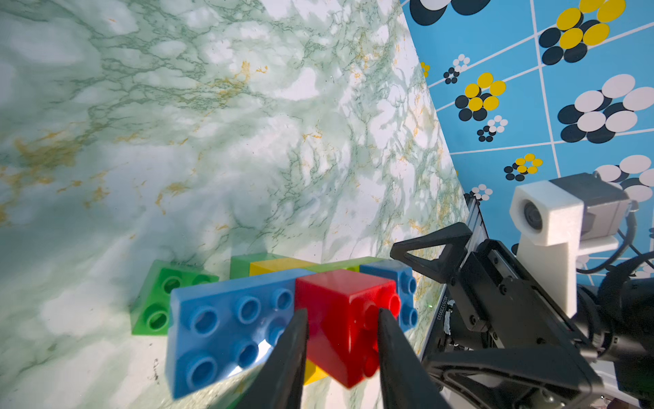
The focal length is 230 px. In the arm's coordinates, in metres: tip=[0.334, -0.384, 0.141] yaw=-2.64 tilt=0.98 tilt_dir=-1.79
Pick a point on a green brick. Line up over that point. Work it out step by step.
Green brick: at (169, 276)
Spot straight below the gripper: (337, 321)
Error right in the image ≈ -0.047 m
Error up in the image ≈ 0.014 m
Image right, in the arm's axes = (cos(yaw), sin(yaw)) = (cos(-2.64), sin(-2.64)) = (-0.877, -0.481)
Image up, in the arm's axes = (-sin(yaw), cos(yaw)) = (0.481, -0.877)
Move = error right * image right + error up * image up = -0.047 * (-0.877, -0.481) + 0.014 * (0.481, -0.877) = (0.048, 0.010) m
Target = tip + move = (0.334, -0.384) + (0.048, 0.010) = (0.382, -0.374) m
Distance to move = sqrt(0.048^2 + 0.010^2) = 0.049 m
Already lined up (within 0.02 m)? 0.049 >= 0.02, so no
